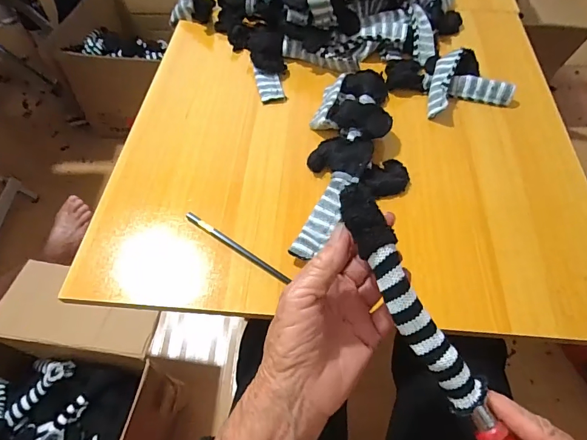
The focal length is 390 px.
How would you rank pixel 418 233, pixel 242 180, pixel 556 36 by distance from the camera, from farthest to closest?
pixel 556 36 → pixel 242 180 → pixel 418 233

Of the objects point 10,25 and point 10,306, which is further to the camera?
point 10,25

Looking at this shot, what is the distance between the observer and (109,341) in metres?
0.64

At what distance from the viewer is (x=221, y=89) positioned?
0.59 metres

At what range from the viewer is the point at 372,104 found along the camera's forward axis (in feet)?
1.72

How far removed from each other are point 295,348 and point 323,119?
337mm

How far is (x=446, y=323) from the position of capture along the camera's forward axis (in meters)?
0.39

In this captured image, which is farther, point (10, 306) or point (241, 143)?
point (10, 306)

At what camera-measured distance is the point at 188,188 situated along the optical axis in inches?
19.01

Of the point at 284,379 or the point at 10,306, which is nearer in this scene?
the point at 284,379

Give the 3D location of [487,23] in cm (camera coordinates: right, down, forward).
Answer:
(33.7, -34.0, 67.4)

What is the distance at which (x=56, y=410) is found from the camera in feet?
1.98

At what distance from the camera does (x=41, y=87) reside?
1.44 metres

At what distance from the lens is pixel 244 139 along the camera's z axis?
0.53 m

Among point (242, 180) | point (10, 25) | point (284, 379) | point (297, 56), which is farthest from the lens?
point (10, 25)

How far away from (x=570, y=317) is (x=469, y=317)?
103 millimetres

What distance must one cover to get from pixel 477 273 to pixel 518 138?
23.0 cm

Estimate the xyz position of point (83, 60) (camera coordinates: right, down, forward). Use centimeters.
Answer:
(-55.6, -42.2, 105.3)

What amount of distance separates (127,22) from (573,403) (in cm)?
167.1

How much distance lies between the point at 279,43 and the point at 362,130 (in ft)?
0.72

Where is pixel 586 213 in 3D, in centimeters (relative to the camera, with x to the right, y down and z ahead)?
(34.6, -0.8, 45.8)

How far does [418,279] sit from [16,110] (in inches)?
58.58

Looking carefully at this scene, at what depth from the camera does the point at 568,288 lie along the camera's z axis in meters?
0.41
